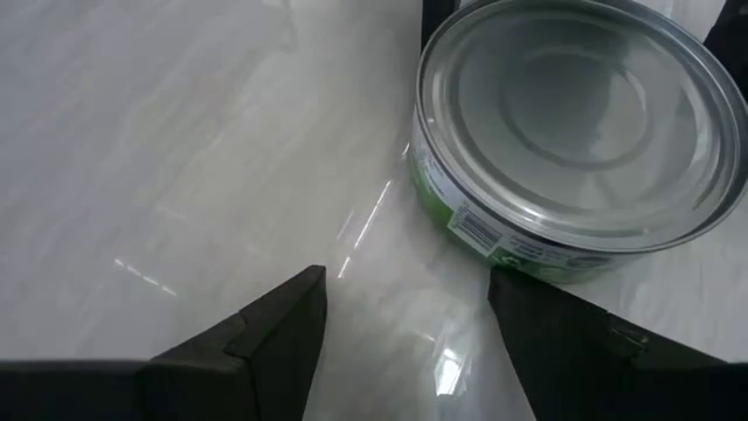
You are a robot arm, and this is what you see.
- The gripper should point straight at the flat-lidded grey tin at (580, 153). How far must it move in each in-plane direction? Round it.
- Roughly 0.04 m right and 0.04 m up.
